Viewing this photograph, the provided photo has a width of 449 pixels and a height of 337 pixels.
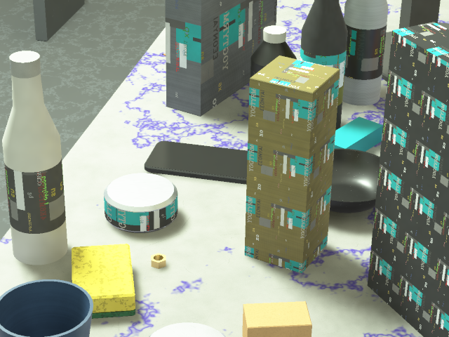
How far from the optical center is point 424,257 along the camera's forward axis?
1.025m

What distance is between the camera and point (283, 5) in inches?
73.17

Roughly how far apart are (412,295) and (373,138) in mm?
381

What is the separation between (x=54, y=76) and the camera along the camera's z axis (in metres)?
3.400

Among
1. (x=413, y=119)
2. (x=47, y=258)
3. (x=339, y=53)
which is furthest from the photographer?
(x=339, y=53)

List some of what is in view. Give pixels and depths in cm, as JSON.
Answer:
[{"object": "bottle", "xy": [33, 168], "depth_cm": 110.0}, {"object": "box", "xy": [290, 161], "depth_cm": 109.4}]

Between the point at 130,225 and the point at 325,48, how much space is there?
14.19 inches

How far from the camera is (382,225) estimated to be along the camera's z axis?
108.1cm

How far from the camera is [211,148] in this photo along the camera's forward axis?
1.379 metres

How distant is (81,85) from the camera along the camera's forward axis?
3343 millimetres

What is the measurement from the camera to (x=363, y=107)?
1512mm

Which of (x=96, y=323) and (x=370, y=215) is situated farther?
(x=370, y=215)

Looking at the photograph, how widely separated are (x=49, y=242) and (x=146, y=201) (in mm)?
124

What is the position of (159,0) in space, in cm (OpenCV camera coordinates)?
(-24.3, -63.0, 401.2)

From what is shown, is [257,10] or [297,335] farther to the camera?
[257,10]

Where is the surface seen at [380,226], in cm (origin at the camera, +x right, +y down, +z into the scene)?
(15.8, 5.9, 108.3)

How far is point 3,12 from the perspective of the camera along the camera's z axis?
388.0cm

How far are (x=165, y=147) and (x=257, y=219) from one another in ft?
0.882
